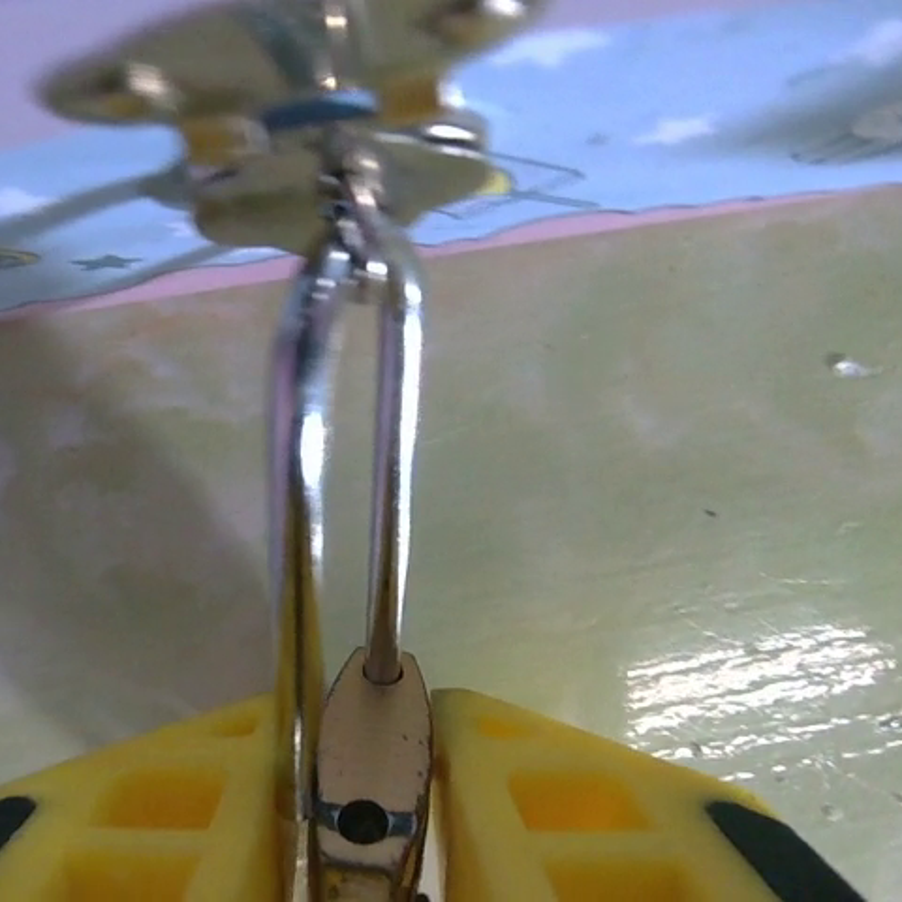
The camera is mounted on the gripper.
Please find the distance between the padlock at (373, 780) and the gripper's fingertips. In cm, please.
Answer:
1.9
